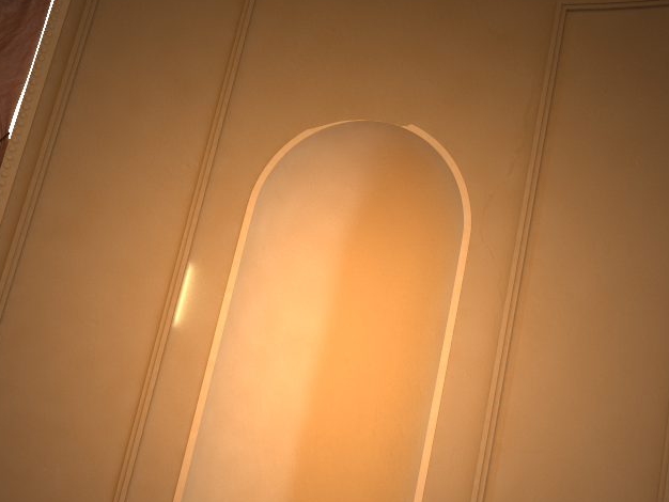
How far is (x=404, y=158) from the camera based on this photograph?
435 cm

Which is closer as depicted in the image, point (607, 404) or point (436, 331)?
point (607, 404)

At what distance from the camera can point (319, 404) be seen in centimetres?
424

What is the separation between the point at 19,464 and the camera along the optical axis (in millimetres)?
3632

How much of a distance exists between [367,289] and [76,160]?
55.4 inches

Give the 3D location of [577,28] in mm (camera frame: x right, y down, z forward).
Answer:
(1037, -943, 4181)

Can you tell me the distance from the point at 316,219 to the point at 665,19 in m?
1.70

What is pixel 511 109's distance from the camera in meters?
4.12

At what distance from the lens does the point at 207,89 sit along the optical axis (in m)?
4.26

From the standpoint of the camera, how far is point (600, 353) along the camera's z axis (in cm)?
358

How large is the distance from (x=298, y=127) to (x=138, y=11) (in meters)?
0.88

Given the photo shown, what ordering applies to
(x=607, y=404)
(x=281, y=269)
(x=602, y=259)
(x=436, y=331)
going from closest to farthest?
(x=607, y=404) → (x=602, y=259) → (x=436, y=331) → (x=281, y=269)

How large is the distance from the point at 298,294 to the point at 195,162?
75 cm

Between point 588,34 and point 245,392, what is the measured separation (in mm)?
2119

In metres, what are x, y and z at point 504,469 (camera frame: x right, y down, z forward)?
(0.65, 0.83, 3.53)

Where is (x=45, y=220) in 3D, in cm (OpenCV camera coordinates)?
(-119, -12, 393)

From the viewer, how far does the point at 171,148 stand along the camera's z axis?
415 centimetres

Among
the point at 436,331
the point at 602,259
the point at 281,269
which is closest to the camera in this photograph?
the point at 602,259

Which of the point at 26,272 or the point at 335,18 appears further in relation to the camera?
the point at 335,18

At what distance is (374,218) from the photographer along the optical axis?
14.7 feet

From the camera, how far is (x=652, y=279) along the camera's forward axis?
3.61 meters

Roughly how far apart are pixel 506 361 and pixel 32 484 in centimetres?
191

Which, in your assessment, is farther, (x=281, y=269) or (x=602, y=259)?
(x=281, y=269)
